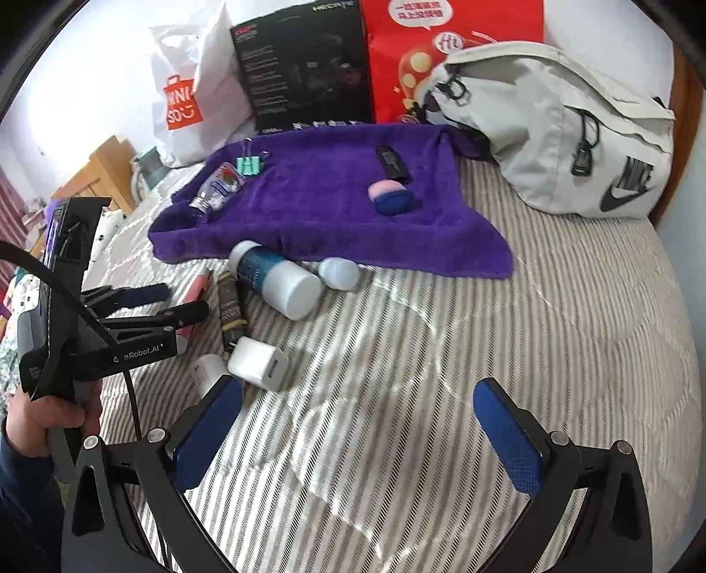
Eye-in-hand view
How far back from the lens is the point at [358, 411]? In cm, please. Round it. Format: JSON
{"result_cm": 16}
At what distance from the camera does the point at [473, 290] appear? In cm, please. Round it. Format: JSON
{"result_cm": 19}
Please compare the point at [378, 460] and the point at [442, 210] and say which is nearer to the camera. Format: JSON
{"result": "point at [378, 460]"}
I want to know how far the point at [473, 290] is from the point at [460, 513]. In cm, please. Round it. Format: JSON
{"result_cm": 16}
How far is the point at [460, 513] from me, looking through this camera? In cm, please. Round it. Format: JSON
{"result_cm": 11}
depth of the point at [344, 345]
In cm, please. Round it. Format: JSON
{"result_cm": 18}
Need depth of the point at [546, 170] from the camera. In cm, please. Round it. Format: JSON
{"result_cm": 19}
